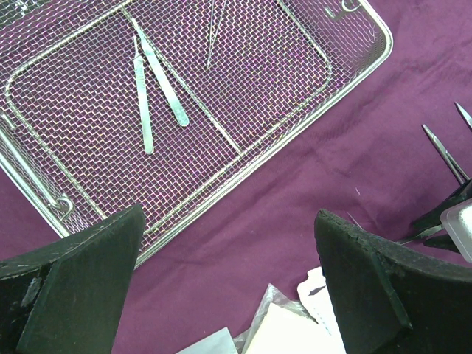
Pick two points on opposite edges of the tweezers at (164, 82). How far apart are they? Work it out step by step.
Actual size ≈ 13.2 cm
Edges: (133, 18), (186, 125)
Apparent size = √((186 - 133)² + (125 - 18)²) = 119 px
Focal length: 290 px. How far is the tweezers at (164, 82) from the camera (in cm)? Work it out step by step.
Distance = focal length · actual size / apparent size = 290 · 13.2 / 119 = 32.2 cm
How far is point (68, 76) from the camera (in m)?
0.30
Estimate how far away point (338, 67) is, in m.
0.34
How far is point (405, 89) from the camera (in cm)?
35.7
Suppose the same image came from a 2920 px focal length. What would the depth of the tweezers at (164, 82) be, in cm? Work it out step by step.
Distance = focal length · actual size / apparent size = 2920 · 13.2 / 119 = 323.9 cm
